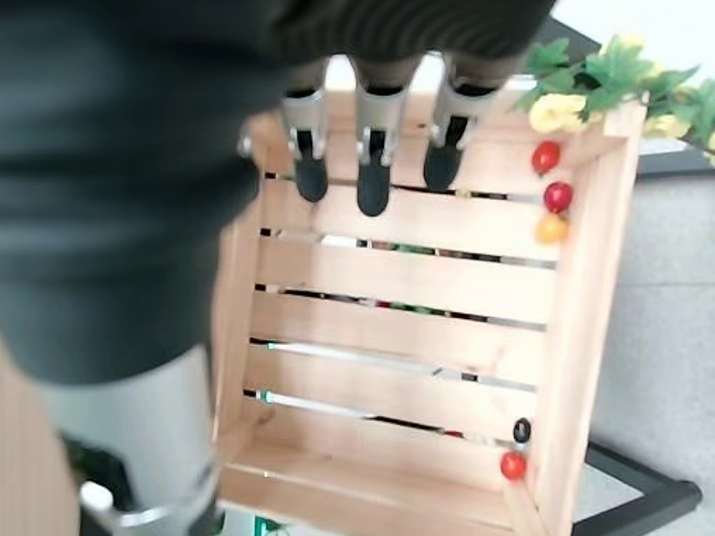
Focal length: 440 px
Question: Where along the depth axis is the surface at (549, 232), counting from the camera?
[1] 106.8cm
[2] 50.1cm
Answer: [2] 50.1cm

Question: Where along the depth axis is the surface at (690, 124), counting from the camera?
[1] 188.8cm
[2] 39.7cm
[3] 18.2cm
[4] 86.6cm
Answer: [2] 39.7cm

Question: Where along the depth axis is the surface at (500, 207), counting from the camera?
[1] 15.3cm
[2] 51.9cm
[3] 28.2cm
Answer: [2] 51.9cm

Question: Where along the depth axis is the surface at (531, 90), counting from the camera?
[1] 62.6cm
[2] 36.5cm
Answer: [2] 36.5cm

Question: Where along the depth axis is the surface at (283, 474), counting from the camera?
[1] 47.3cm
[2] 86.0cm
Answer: [1] 47.3cm

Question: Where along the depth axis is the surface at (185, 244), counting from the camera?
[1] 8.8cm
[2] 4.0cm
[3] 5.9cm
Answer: [3] 5.9cm

